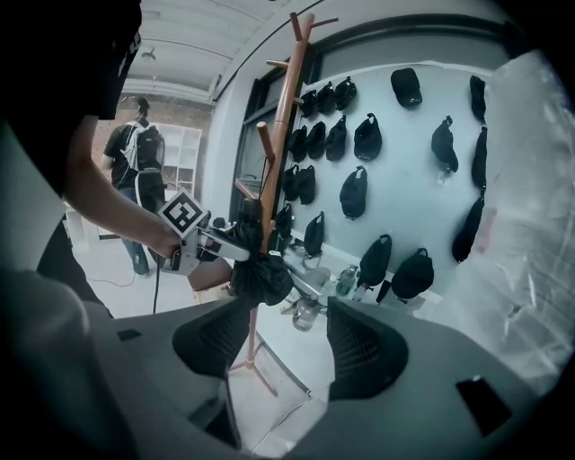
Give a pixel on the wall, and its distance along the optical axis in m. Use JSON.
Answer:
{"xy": [401, 171], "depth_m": 0.496}

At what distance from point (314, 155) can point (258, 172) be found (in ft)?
2.157

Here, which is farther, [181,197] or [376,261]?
[376,261]

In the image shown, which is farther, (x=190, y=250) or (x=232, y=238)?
(x=232, y=238)

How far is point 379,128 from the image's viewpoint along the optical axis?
1.732 feet

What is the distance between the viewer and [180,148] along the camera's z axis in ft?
5.407

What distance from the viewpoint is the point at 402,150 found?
1.546 feet

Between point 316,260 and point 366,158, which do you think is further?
point 316,260

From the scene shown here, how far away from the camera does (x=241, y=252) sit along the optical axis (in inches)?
10.27

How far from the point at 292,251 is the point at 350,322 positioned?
4.100ft

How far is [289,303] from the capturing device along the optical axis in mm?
808

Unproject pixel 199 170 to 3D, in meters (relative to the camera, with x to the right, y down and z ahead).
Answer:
(-1.557, -1.085, 2.043)

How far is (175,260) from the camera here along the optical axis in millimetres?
216

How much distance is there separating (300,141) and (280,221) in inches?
23.97

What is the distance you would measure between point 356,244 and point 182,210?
754 mm

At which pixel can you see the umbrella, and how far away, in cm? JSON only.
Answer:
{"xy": [255, 274], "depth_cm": 29.4}

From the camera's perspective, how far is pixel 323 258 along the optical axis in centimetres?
109.0

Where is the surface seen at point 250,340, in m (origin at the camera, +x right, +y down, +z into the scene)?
(-0.165, 0.478, 0.488)

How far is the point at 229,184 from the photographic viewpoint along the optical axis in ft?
5.461
